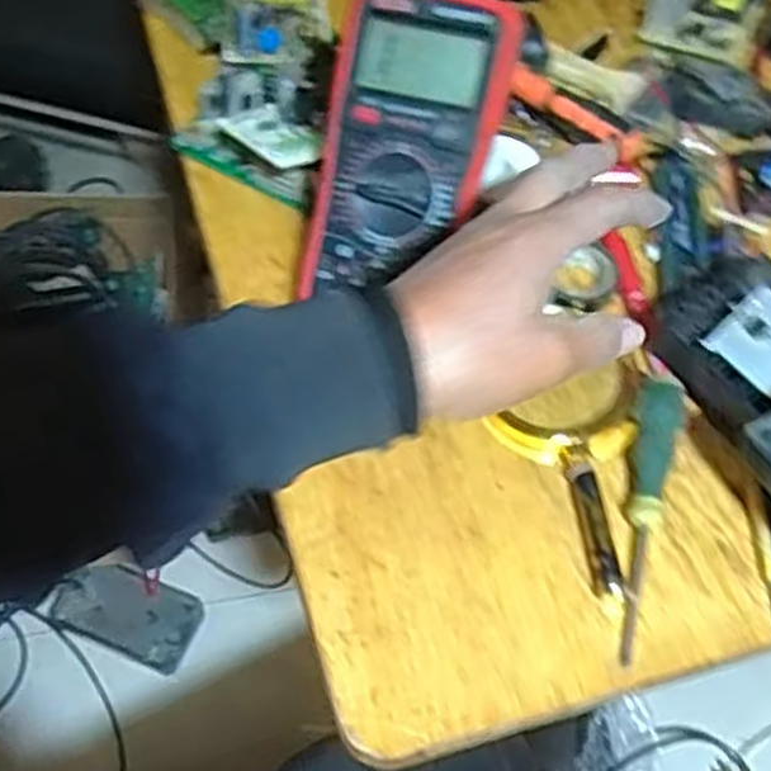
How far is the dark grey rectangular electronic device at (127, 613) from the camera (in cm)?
104.8
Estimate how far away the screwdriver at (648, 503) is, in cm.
48.9
